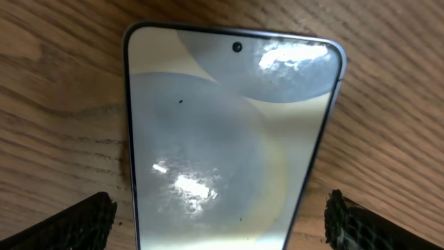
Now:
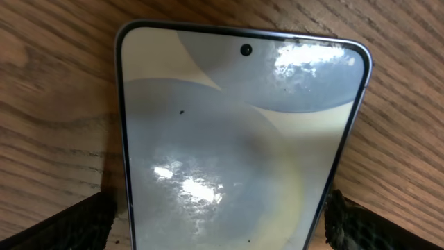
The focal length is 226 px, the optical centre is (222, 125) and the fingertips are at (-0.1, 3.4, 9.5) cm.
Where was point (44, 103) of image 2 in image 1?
[55, 94]
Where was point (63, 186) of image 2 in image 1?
[71, 171]
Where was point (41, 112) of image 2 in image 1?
[53, 103]
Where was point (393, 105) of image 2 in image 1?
[366, 96]
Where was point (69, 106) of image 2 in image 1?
[79, 97]
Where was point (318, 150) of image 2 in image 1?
[300, 136]
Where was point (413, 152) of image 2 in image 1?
[385, 138]
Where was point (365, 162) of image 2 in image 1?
[344, 148]
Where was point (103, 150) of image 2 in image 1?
[109, 137]
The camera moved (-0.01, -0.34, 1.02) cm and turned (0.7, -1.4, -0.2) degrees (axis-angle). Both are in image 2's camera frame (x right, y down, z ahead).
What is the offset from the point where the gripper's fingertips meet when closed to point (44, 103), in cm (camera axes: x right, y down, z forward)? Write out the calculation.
Match in image 1: (55, 94)
Lens distortion: small
With the camera's turn undone = (55, 94) rotated by (-0.7, 1.4, 0.2) degrees = (64, 97)
Shift in x = 64 − 44 = 20 px
Pixels from centre = 64 − 222 = -158 px
Depth = (focal length × move right − pixels from centre × move ahead) / shift = (226 × (-0.01) − (-158) × 1.02) / 20 = (-2.26 − (-161.16)) / 20 = 158.9 / 20 = 7.9 cm
Right of the camera = (x − centre x) × depth / focal length = (44 − 222) × 7.9 / 226 = -6.2 cm
Down from the camera = (y − centre y) × depth / focal length = (103 − 125) × 7.9 / 226 = -0.8 cm
Offset = (right, down, depth) − fingertips = (-6.2, -0.8, 7.9) − (-0.1, 3.4, 9.5) = (-6.1, -4.2, -1.6) cm
Between the fingers? no
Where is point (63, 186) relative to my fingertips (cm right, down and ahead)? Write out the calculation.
Match in image 1: (71, 171)
Lens distortion: small
With the camera's turn undone = (71, 171) rotated by (-0.7, 1.4, 0.2) degrees = (78, 173)
Shift in x = 78 − 63 = 15 px
Pixels from centre = 78 − 222 = -144 px
Depth = (focal length × move right − pixels from centre × move ahead) / shift = (226 × (-0.01) − (-144) × 1.02) / 15 = (-2.26 − (-146.88)) / 15 = 144.62 / 15 = 9.6 cm
Right of the camera = (x − centre x) × depth / focal length = (63 − 222) × 9.6 / 226 = -6.8 cm
Down from the camera = (y − centre y) × depth / focal length = (186 − 125) × 9.6 / 226 = 2.6 cm
Offset = (right, down, depth) − fingertips = (-6.8, 2.6, 9.6) − (-0.1, 3.4, 9.5) = (-6.7, -0.8, 0.1) cm
Between the fingers? no
